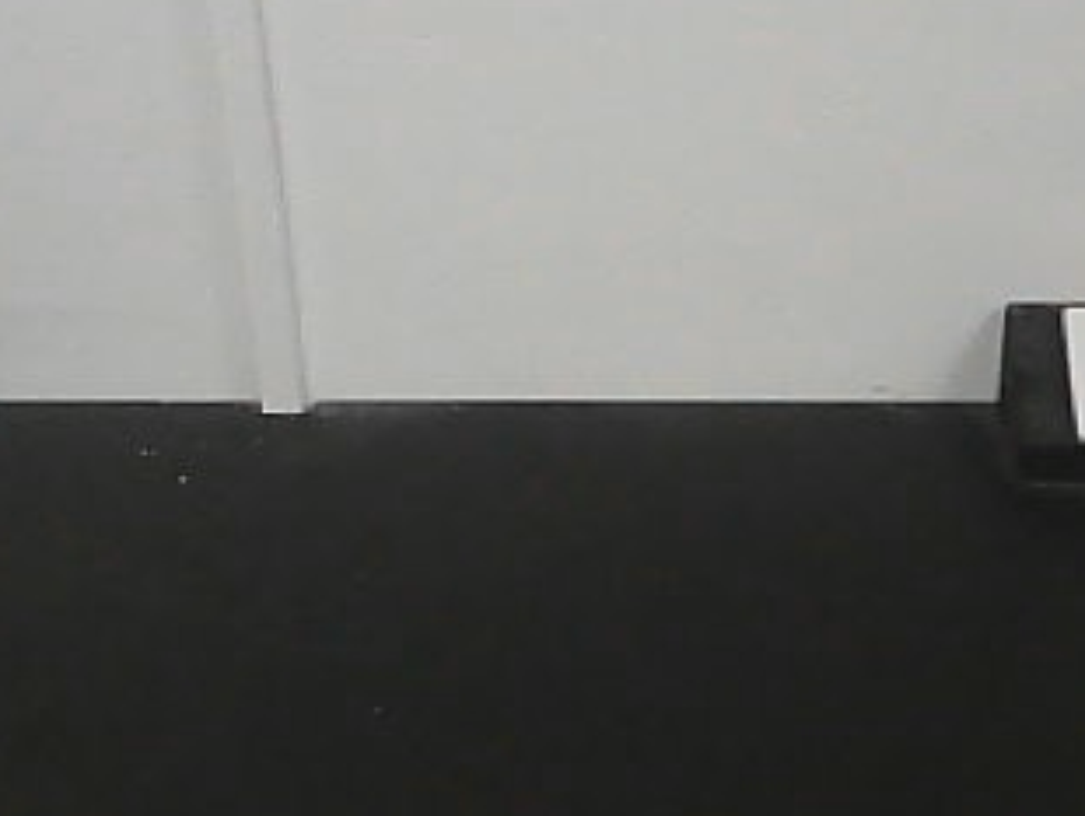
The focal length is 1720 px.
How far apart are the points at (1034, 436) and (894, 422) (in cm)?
10.6
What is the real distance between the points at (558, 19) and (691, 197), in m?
0.129
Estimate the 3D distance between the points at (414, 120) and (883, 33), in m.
0.269
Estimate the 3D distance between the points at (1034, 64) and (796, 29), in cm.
13.4
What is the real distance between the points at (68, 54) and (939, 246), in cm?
51.0
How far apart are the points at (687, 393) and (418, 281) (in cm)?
17.5
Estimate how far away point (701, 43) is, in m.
0.960
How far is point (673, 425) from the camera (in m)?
1.035
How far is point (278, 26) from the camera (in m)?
0.951
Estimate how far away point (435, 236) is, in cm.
100.8
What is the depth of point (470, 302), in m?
1.031
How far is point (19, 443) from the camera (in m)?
1.026
